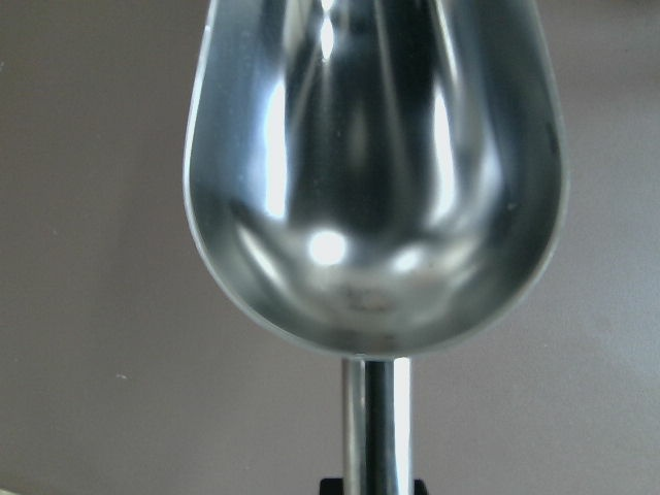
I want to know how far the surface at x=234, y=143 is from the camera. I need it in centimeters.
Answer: Roughly 12.3 cm
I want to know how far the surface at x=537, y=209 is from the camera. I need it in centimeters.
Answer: Roughly 16.5 cm
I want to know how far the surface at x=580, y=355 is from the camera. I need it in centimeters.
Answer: Roughly 31.9 cm
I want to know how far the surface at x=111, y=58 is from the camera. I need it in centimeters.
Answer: Roughly 26.0 cm
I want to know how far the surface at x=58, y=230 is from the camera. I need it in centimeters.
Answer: Roughly 26.7 cm
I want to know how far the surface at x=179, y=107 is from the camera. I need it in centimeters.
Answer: Roughly 26.8 cm
